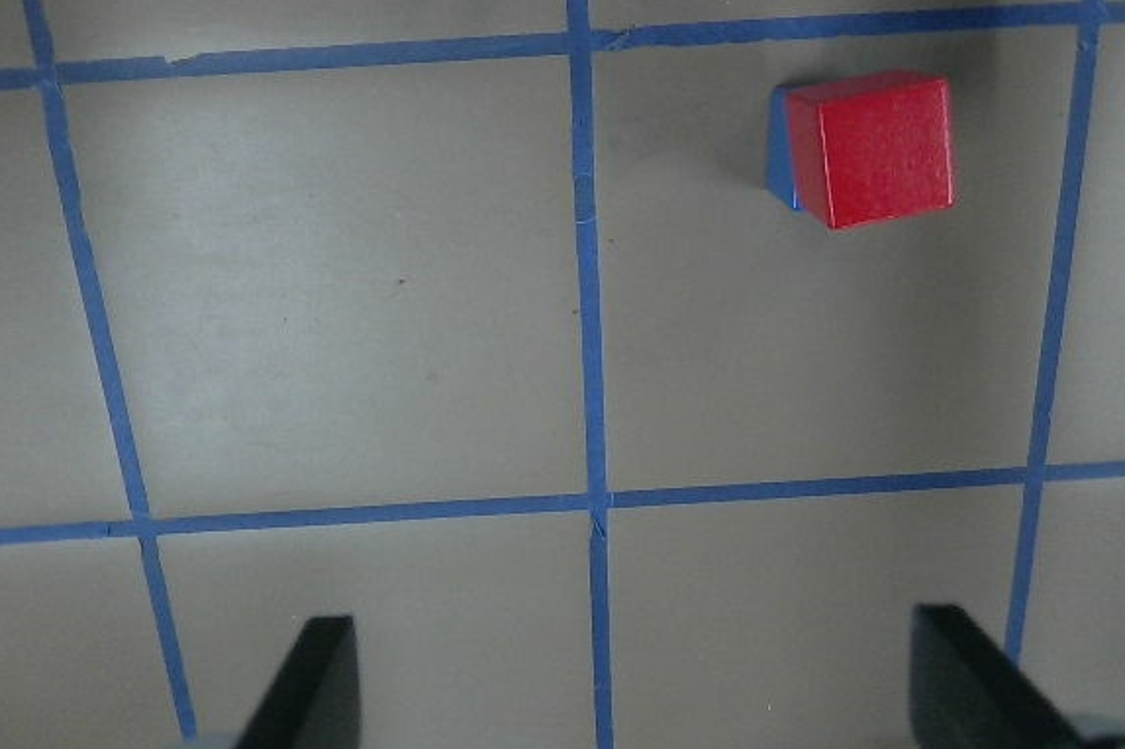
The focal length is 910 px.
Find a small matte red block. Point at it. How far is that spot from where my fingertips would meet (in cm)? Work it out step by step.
Where the fingertips would meet: pixel (627, 630), depth ≈ 16.0 cm
Small matte red block: pixel (873, 136), depth ≈ 34.1 cm
Forward = object depth − fingertip depth = 34.1 − 16.0 = 18.1 cm
Right of the fingertips ≈ 10.5 cm
Down from the fingertips ≈ -12.0 cm
Total distance = √(forward² + right² + down²) = √(18.1² + 10.5² + (-12.0)²) = 24.1 cm
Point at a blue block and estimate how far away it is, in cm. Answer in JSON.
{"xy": [781, 183], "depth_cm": 41.5}
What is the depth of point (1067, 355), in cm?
47.4
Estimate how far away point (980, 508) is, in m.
0.50
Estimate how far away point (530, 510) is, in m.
0.49
